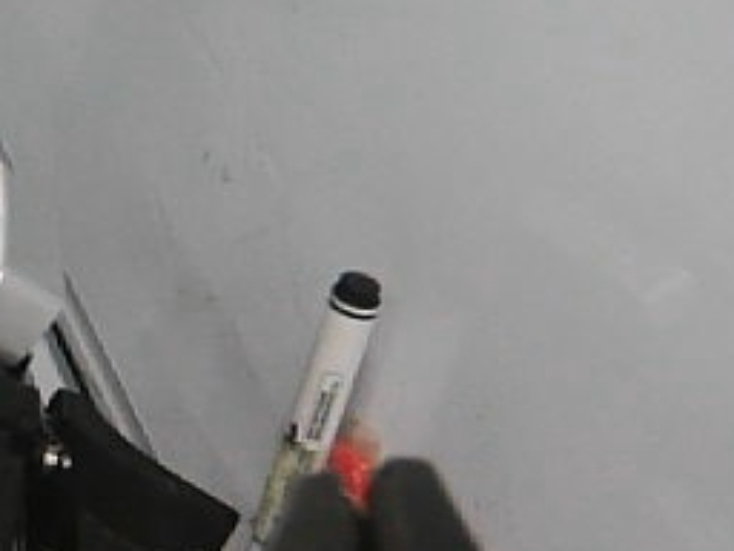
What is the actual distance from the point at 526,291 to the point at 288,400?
0.434ft

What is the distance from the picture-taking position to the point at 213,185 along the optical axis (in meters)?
0.535

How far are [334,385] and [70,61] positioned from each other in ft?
0.974

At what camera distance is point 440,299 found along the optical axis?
413 millimetres

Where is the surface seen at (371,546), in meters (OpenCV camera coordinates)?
(0.000, 0.019, 0.098)

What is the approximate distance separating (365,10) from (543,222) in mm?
115

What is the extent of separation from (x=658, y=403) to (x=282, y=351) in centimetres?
18.1

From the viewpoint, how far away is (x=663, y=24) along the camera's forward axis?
337 millimetres

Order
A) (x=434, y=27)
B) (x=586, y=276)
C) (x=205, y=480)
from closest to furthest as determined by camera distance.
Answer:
(x=586, y=276) → (x=434, y=27) → (x=205, y=480)

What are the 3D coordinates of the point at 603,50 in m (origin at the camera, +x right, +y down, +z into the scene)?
(0.060, -0.057, 0.354)

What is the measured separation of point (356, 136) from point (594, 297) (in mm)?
123

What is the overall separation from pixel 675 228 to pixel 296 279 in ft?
0.588

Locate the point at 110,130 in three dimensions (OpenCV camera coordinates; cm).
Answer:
(-11.4, -6.4, 62.0)

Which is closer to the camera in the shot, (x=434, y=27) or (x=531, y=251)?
(x=531, y=251)

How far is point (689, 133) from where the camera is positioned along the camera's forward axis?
0.329m

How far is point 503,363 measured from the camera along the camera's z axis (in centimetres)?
38.8

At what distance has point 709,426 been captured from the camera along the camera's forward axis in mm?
324

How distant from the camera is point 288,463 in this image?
44.4cm

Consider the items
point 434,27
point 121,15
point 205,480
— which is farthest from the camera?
point 121,15

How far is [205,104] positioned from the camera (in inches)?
21.37

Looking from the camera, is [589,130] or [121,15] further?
[121,15]

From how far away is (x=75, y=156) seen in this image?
25.64 inches
